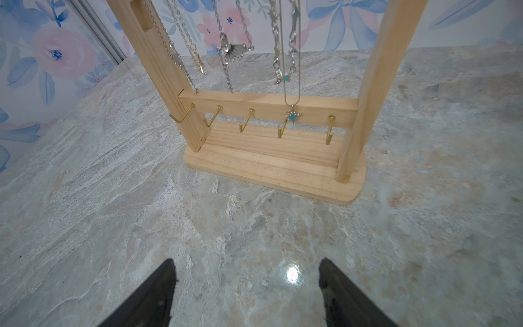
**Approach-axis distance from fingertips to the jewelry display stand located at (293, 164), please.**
15.2 centimetres.

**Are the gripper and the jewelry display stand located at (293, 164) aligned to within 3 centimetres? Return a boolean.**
False

